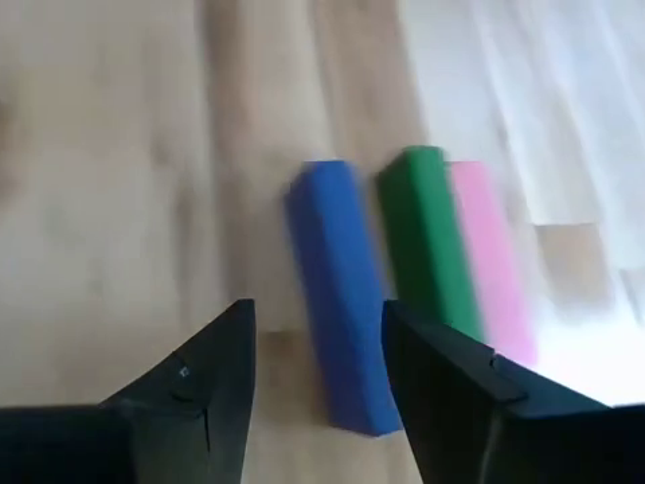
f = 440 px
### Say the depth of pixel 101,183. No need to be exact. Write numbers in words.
One hundred twenty-two millimetres

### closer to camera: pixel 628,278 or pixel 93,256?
Pixel 93,256

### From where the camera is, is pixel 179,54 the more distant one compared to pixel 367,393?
Yes

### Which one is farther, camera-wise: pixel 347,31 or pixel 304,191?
Pixel 347,31

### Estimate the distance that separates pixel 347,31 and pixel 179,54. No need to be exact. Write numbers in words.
Seventy millimetres

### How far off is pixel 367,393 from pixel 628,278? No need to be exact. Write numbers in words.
One hundred fifty-one millimetres

